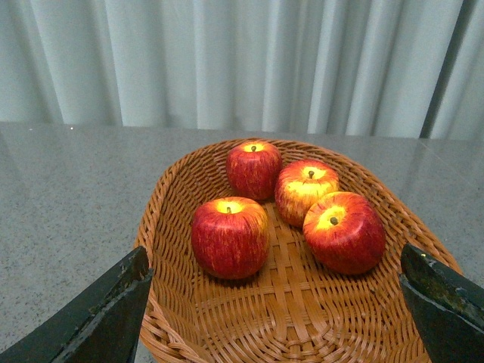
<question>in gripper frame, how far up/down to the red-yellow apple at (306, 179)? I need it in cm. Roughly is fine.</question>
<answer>8 cm down.</answer>
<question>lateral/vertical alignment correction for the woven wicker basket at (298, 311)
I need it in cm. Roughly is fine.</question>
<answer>4 cm right, 14 cm down.</answer>
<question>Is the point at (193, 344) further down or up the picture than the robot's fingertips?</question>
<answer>Down.</answer>
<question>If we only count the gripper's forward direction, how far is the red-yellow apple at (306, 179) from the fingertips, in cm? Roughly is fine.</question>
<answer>20 cm.</answer>
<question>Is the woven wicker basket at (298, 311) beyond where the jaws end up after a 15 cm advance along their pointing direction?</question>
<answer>No.</answer>
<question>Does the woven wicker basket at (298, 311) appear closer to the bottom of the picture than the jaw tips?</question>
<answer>Yes.</answer>
